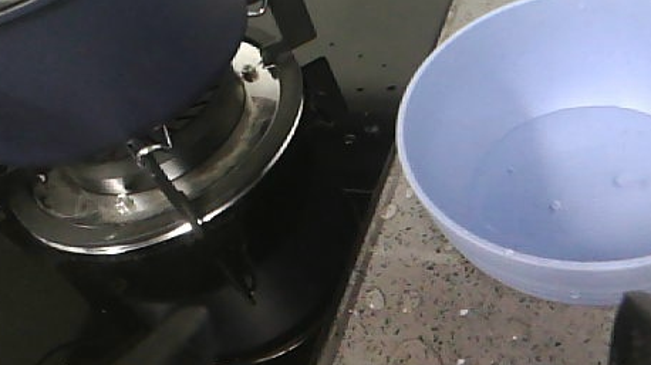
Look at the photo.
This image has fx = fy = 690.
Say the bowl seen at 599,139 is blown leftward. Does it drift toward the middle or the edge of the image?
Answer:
the middle
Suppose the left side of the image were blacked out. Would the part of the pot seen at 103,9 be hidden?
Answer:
yes
